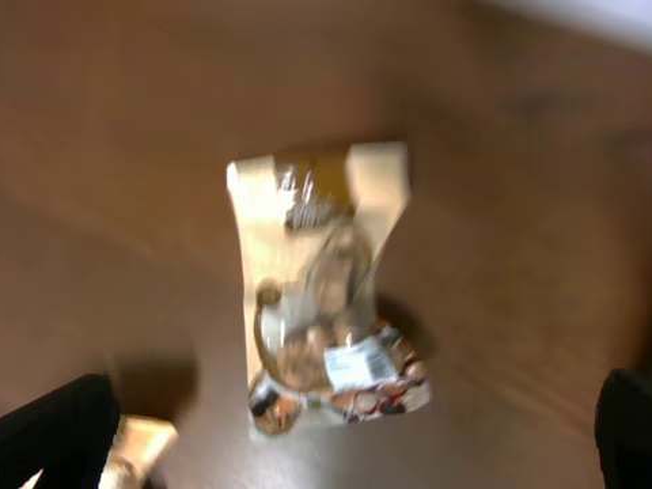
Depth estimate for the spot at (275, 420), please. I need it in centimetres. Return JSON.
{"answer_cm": 38.1}
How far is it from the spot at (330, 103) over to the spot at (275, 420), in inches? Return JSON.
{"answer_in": 11.4}
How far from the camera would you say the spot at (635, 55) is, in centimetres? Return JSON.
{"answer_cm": 39.3}
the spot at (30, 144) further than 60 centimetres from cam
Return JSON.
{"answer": false}
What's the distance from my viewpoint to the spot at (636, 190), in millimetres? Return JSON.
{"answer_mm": 380}
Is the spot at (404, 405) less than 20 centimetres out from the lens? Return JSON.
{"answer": false}
